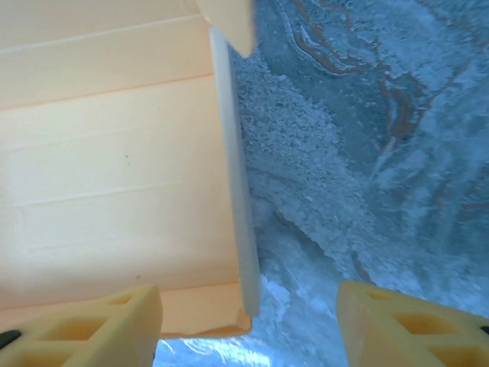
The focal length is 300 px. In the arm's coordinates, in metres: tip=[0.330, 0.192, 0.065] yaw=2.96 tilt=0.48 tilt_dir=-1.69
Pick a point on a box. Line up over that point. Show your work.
Box: pixel (124, 189)
Where the gripper would land: (251, 262)
Offset right in the picture ≈ -0.061 m
Offset up in the picture ≈ 0.035 m
Picture right, in the arm's axes = (cos(yaw), sin(yaw)) = (cos(2.96), sin(2.96)) = (-0.984, 0.181)
Picture up, in the arm's axes = (-sin(yaw), cos(yaw)) = (-0.181, -0.984)
Move = offset right × picture right + offset up × picture up = -0.061 × (-0.984, 0.181) + 0.035 × (-0.181, -0.984) = (0.054, -0.045) m
New position = tip + move = (0.330, 0.192) + (0.054, -0.045) = (0.384, 0.147) m
Distance to move = √(0.054² + (-0.045)²) = 0.070 m
Already lined up (within 0.02 m)? 0.070 ≥ 0.02, so no
